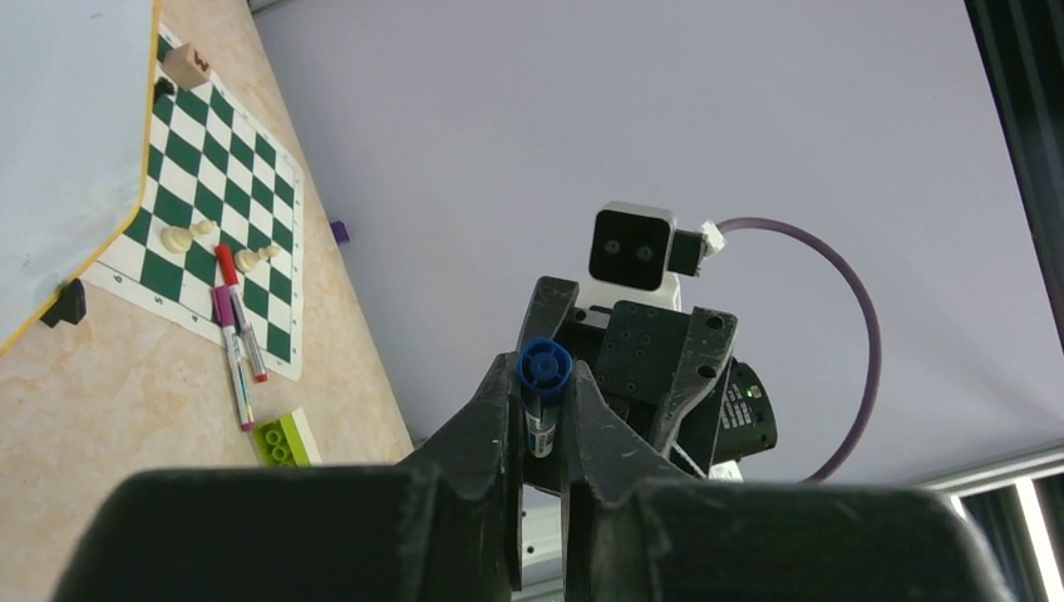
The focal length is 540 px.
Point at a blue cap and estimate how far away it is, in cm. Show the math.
Position in the image: (545, 369)
Endpoints: (532, 392), (556, 342)
Apparent size = √((556 − 532)² + (392 − 342)²) = 55 px
True size ≈ 1.3 cm
Distance from the camera = focal length × true size / apparent size = 540 × 1.3 / 55 = 12.8 cm
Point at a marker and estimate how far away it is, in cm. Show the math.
Position in the image: (223, 304)
Endpoints: (219, 286), (250, 429)
Apparent size = √((250 − 219)² + (429 − 286)²) = 146 px
True size ≈ 13.9 cm
Distance from the camera = focal length × true size / apparent size = 540 × 13.9 / 146 = 51.4 cm
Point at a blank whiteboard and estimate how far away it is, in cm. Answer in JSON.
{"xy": [75, 44], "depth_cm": 27.4}
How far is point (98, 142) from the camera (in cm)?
32.7
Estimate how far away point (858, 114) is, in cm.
76.3
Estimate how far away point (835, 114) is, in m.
0.766
